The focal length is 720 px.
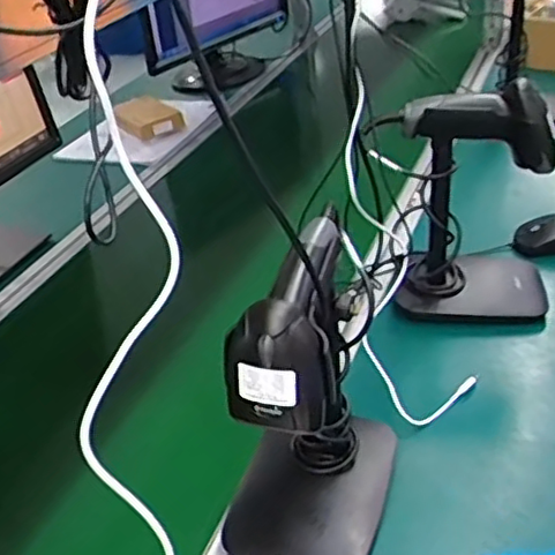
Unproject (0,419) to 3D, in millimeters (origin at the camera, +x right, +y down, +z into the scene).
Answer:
(-355, 182, 915)

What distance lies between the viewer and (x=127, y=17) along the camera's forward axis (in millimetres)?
1520

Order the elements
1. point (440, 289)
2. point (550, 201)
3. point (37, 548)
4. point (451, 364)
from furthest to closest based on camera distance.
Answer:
point (550, 201)
point (37, 548)
point (440, 289)
point (451, 364)

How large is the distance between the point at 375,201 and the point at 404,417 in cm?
23.1

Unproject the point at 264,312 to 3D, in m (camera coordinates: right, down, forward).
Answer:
(-0.008, 0.022, 0.464)

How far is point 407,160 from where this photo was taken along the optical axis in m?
0.76

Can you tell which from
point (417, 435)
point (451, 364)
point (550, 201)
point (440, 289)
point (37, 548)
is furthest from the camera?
point (550, 201)

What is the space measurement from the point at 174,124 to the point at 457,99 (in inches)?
30.58

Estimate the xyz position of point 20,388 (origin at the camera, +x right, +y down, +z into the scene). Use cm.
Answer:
(-32.7, 14.1, 91.0)

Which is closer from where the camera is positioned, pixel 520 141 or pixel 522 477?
pixel 522 477

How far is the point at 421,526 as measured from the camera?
579mm

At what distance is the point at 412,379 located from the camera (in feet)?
2.36

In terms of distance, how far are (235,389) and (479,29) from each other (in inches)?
53.34

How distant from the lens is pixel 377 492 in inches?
23.59

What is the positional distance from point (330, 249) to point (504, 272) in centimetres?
40.3

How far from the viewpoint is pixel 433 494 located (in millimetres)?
604

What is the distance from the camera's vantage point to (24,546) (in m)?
0.93

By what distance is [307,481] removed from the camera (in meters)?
0.60

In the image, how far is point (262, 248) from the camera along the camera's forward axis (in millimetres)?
1511

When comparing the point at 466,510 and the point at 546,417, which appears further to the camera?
the point at 546,417

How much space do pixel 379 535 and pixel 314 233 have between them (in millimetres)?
248

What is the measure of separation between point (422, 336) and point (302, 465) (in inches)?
9.14

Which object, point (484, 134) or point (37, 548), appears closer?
point (484, 134)
